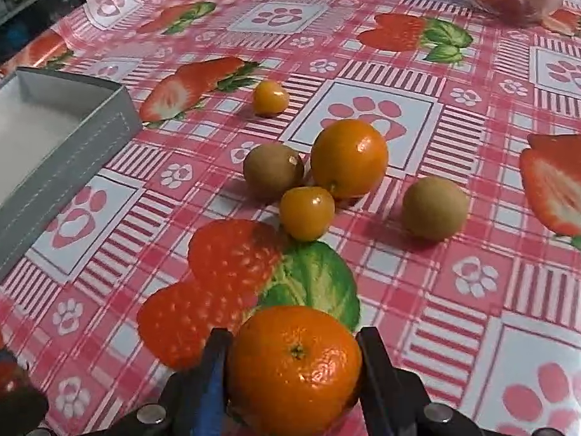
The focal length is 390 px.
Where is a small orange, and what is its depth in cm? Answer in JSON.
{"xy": [293, 359], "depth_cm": 9.6}
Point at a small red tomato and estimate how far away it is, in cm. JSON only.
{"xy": [7, 377], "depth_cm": 13.0}
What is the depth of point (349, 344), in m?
0.103
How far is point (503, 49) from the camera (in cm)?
24.0
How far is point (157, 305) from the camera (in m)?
0.160
